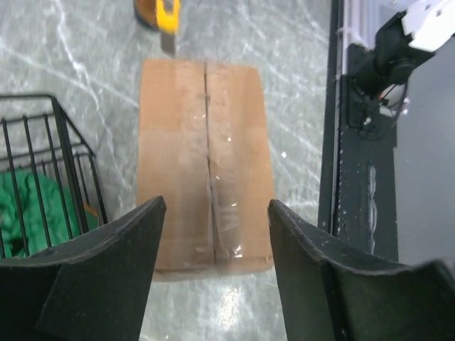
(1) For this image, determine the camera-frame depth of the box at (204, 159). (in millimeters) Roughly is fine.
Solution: 205
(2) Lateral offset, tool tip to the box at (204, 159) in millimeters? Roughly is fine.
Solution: 11 to the left
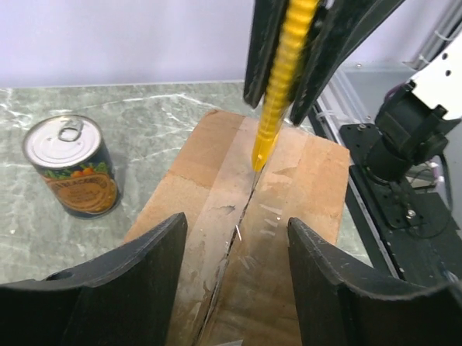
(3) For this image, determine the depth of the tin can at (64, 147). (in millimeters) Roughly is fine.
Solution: 308
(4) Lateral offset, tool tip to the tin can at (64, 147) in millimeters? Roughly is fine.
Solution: 183 to the left
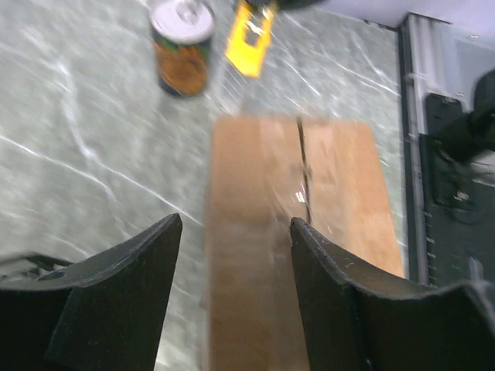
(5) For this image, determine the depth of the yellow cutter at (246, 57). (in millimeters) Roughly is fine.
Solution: 188
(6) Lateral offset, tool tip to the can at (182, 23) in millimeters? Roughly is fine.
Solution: 70 to the left
